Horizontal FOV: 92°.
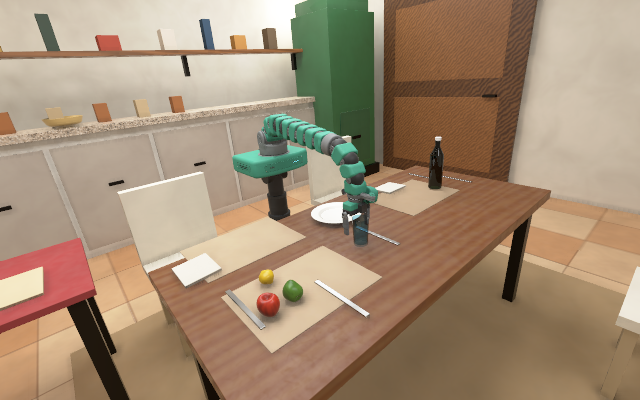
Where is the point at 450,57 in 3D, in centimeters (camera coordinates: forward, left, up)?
(366.5, -154.4, 168.6)

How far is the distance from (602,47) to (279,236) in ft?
11.018

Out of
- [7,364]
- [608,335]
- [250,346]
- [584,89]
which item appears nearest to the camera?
[250,346]

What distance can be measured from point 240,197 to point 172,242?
1860 mm

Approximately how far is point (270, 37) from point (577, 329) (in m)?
3.800

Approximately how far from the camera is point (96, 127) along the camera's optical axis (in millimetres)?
2611

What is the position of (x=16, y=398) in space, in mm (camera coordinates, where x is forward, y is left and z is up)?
(1578, 1546, -1011)

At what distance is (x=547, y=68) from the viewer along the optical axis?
121.12 inches

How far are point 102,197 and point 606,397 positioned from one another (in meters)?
3.630

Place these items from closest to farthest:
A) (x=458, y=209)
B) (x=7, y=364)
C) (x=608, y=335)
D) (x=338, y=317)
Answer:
1. (x=338, y=317)
2. (x=458, y=209)
3. (x=608, y=335)
4. (x=7, y=364)

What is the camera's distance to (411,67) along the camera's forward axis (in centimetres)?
407.5

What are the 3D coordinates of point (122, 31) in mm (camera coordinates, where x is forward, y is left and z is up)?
(3265, 2082, 1777)

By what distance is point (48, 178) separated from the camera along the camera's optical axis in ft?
8.252

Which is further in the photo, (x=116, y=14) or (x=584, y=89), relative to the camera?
(x=116, y=14)

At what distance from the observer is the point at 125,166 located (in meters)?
2.848

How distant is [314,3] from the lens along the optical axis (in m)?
3.616

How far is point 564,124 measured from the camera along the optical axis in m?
3.105

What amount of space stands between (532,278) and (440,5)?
10.307 feet

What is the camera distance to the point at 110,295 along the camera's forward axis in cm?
231.8

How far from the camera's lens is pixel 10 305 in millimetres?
1112

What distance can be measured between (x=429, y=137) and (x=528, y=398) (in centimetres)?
333.2

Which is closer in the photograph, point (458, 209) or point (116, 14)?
point (458, 209)

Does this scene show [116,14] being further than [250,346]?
Yes
